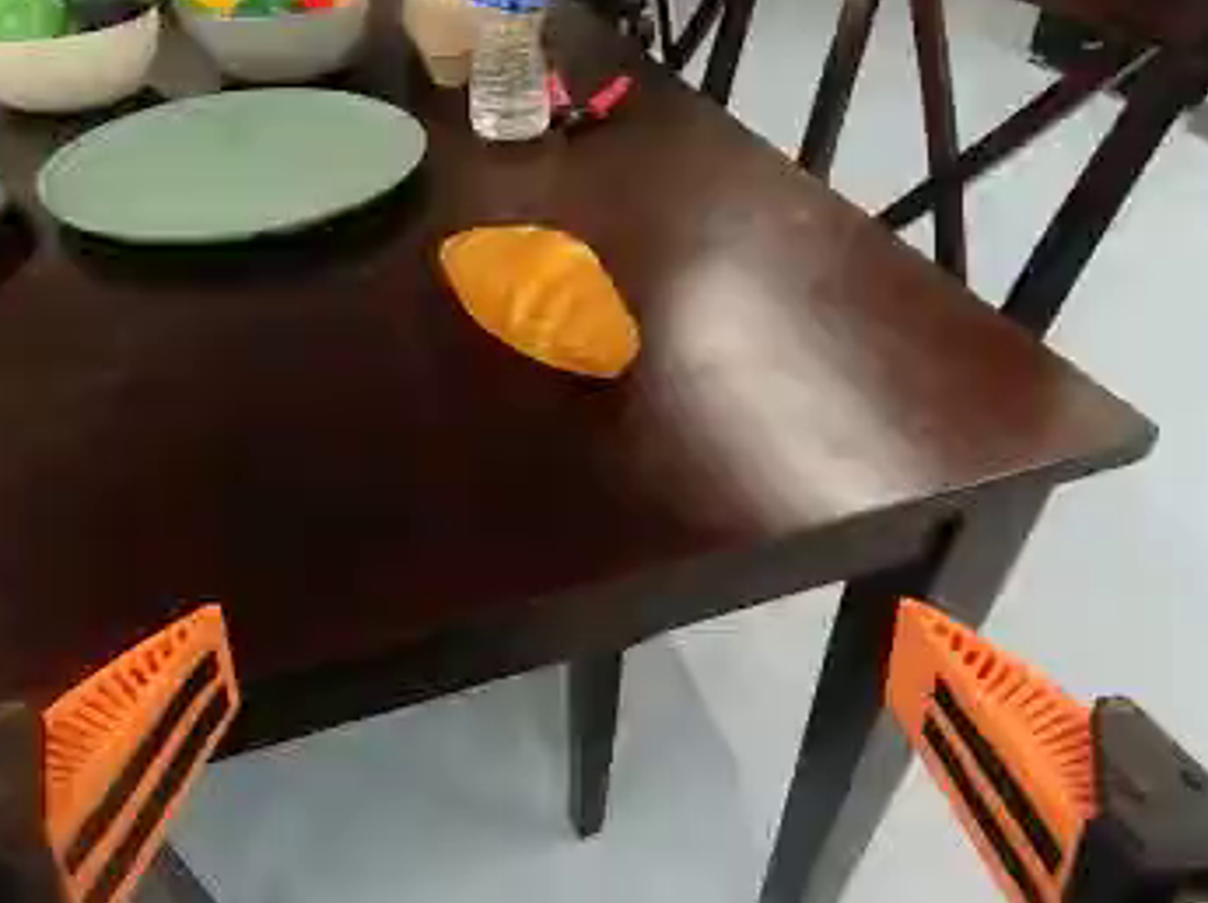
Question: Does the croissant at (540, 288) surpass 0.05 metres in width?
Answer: Yes

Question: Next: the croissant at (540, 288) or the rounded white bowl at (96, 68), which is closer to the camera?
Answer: The croissant

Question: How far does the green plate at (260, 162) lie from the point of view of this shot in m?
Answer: About 0.598 metres

